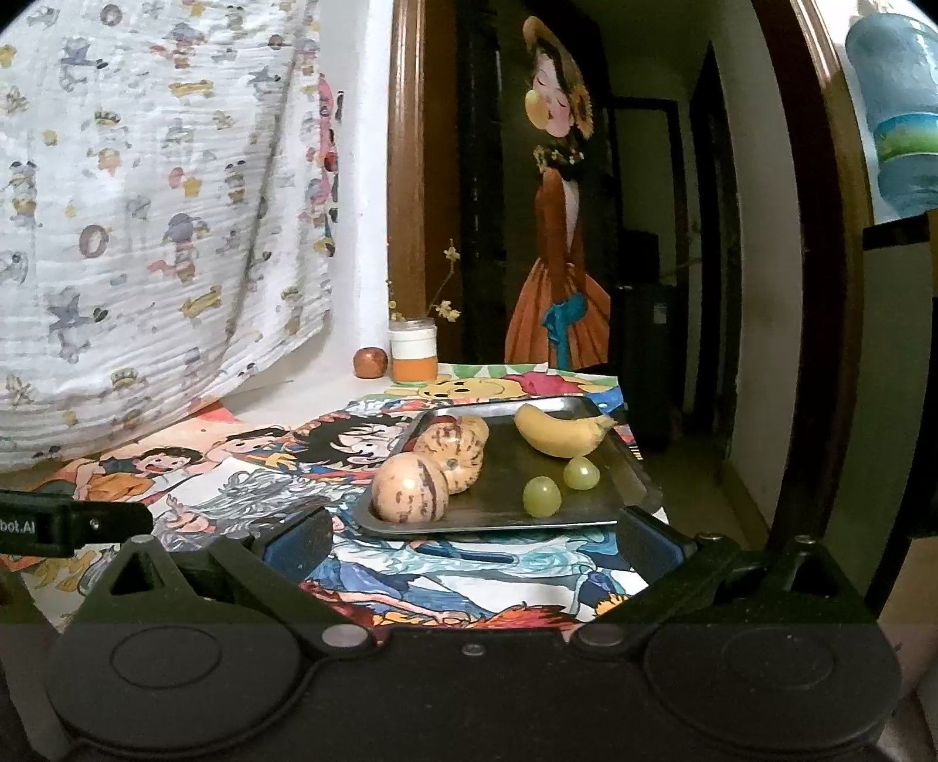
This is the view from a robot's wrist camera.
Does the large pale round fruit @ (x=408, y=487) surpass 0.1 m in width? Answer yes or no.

No.

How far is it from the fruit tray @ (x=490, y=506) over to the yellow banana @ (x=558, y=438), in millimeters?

Approx. 96 mm.

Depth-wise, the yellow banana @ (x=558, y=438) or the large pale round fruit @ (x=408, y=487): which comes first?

The large pale round fruit.

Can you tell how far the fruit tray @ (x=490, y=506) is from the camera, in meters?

Approx. 0.302 m.

